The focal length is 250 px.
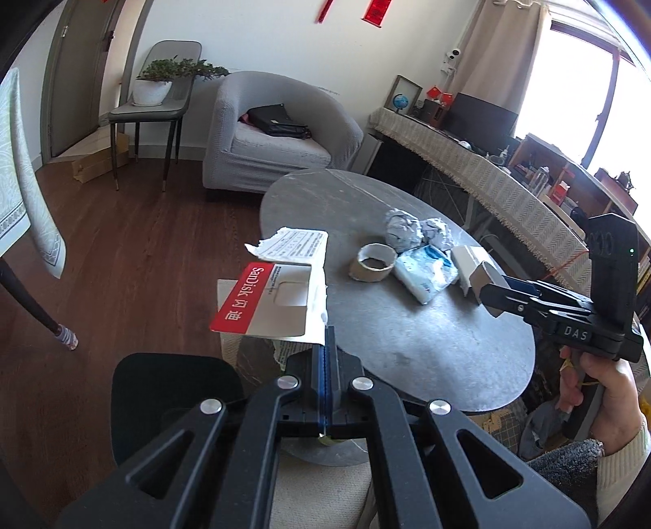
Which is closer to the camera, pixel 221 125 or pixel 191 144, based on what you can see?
pixel 221 125

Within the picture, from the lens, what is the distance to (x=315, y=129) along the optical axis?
1216 mm

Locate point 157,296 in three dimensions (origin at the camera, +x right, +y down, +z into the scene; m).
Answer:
(-0.534, 0.086, 0.678)

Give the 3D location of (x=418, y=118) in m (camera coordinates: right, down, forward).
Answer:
(0.720, -1.140, 1.533)

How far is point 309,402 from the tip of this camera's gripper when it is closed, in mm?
58

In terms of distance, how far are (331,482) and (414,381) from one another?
21.22 inches

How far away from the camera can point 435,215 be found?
1.651 feet

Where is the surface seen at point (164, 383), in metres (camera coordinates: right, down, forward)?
(-0.256, 0.183, 0.312)

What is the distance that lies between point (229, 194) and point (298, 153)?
45.3cm

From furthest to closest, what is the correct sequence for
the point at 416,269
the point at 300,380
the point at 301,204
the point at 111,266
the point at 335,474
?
the point at 111,266, the point at 335,474, the point at 301,204, the point at 416,269, the point at 300,380

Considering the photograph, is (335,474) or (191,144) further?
(191,144)

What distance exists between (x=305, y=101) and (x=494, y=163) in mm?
1075

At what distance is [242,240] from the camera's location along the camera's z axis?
3.330 feet

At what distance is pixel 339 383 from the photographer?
0.082m

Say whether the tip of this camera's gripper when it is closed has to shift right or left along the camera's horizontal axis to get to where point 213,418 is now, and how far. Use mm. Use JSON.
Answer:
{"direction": "left", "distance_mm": 32}

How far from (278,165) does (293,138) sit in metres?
0.222

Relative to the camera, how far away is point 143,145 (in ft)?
3.886

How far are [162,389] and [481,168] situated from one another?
4.262 feet

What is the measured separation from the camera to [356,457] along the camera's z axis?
16.86 inches

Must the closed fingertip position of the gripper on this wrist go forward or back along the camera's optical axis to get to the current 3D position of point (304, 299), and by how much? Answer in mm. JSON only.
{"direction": "back", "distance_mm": 25}

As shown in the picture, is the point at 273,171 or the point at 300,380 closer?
the point at 300,380

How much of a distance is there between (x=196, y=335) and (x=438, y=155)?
4.405 ft

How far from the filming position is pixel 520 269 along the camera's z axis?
3.109 ft

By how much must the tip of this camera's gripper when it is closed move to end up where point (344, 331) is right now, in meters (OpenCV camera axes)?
(0.017, 0.013, 0.059)

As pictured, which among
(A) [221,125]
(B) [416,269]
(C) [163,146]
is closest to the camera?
(B) [416,269]

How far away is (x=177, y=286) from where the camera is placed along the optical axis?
73.7 cm

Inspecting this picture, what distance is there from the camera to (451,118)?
4.732 feet
